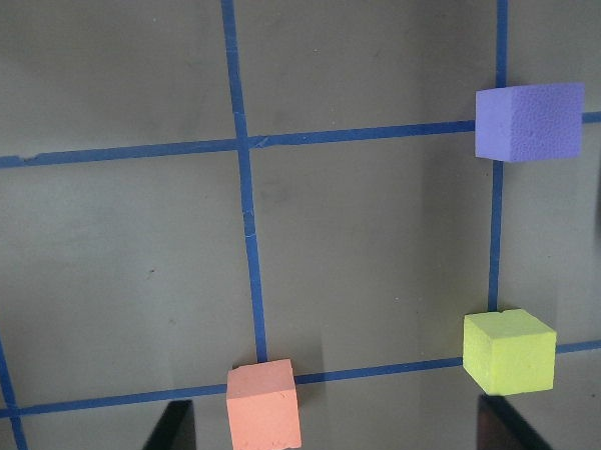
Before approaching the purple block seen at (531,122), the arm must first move 17 cm to the right and 13 cm up.
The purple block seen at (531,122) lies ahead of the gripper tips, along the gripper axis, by 22 cm.
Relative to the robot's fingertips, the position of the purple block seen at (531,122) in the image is higher.
